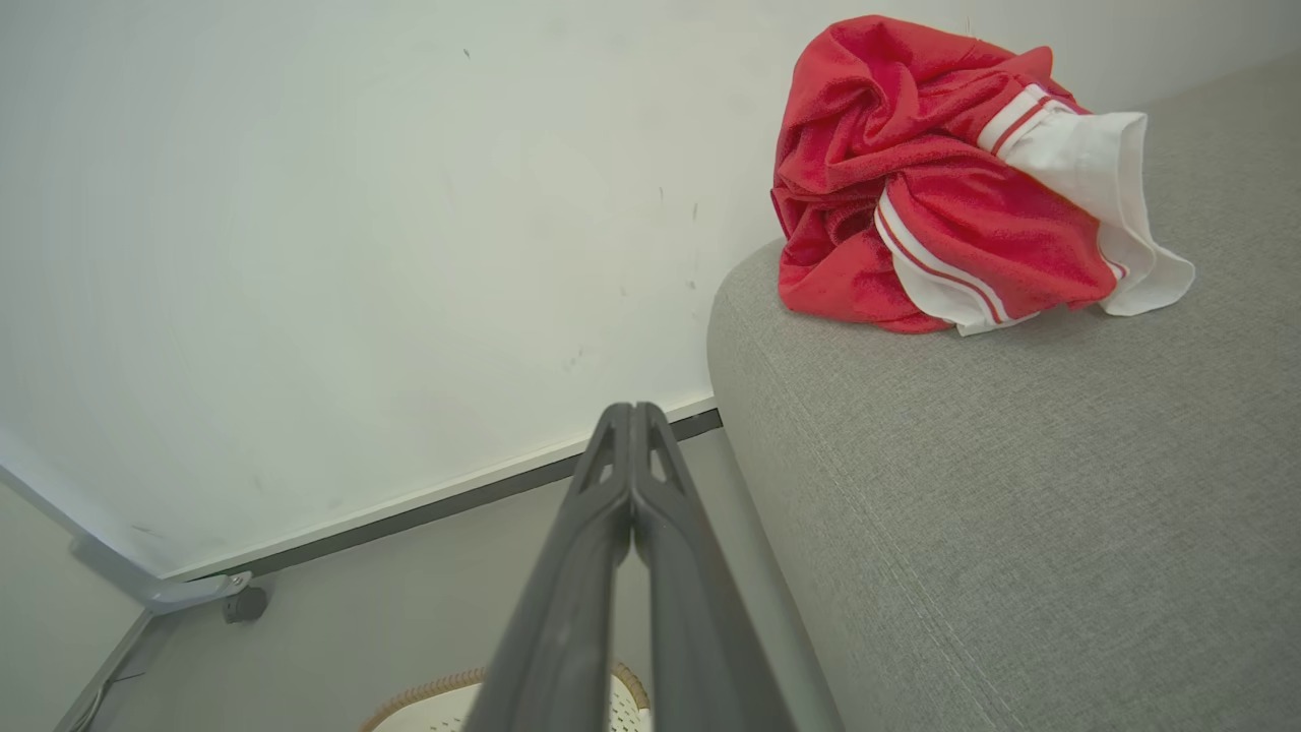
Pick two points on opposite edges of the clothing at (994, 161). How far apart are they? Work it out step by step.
Actual span ≈ 14.6 cm
Edges: (962, 332), (1015, 54)
Apparent span = √((1015 - 962)² + (332 - 54)²) = 283 px
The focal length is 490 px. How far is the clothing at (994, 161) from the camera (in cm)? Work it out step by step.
Distance = focal length · actual span / apparent span = 490 · 14.6 / 283 = 25.3 cm
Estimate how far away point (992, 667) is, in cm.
18.4
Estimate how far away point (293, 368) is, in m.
0.68
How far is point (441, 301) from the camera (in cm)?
64.8
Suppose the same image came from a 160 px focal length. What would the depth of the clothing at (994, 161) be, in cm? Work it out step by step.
Distance = focal length · actual span / apparent span = 160 · 14.6 / 283 = 8.3 cm
